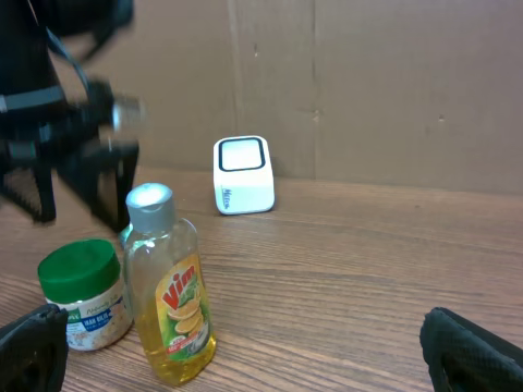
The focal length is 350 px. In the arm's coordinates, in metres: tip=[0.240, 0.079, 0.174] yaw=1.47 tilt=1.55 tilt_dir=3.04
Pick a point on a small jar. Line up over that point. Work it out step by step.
Small jar: pixel (81, 283)
Going straight down, the gripper lands: below the image
Gap right in the image ~ -0.152 m
Gap up in the image ~ 0.161 m
Image right, in the arm's axes = (cos(yaw), sin(yaw)) = (cos(1.47), sin(1.47)) = (0.101, 0.995)
Image up, in the arm's axes = (-sin(yaw), cos(yaw)) = (-0.995, 0.101)
Move = gap right * image right + gap up * image up = -0.152 * (0.101, 0.995) + 0.161 * (-0.995, 0.101) = (-0.176, -0.135) m
Target = tip + move = (0.240, 0.079) + (-0.176, -0.135) = (0.064, -0.056) m
Length of the move = sqrt((-0.176)**2 + (-0.135)**2) = 0.222 m
Already lined up (within 0.02 m)? 0.222 >= 0.02, so no
